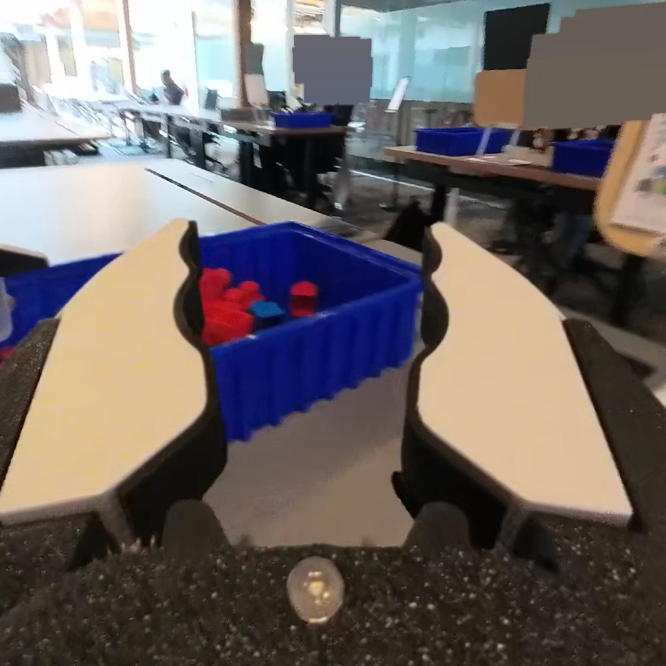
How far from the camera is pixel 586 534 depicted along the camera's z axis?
0.063 metres

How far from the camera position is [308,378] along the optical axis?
0.452 meters

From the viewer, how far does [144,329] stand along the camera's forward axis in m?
0.087

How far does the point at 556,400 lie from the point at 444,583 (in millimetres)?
36

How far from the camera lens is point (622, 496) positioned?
0.066 metres

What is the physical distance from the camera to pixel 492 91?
1.912 metres

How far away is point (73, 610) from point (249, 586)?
17 millimetres

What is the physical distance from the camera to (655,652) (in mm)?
51

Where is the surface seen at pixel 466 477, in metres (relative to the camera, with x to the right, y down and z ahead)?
(0.018, 0.018, 0.070)

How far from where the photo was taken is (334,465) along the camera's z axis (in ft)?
1.342

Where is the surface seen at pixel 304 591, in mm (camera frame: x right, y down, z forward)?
(-3, 26, 55)

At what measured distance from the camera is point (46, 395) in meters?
0.075

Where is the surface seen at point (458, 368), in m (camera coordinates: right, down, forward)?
(0.020, 0.005, 0.082)

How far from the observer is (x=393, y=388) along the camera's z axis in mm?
506
